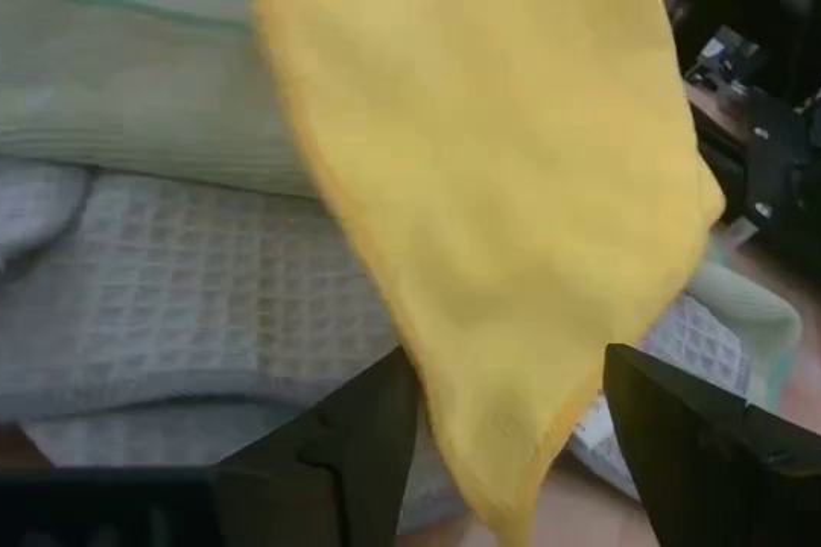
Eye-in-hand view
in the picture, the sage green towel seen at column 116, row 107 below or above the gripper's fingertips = above
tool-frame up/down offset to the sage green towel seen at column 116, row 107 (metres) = up: 0.052
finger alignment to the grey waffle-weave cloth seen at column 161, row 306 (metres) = left: 0.080, up: 0.009
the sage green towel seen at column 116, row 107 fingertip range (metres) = 0.125
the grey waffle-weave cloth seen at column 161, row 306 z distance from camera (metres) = 0.113
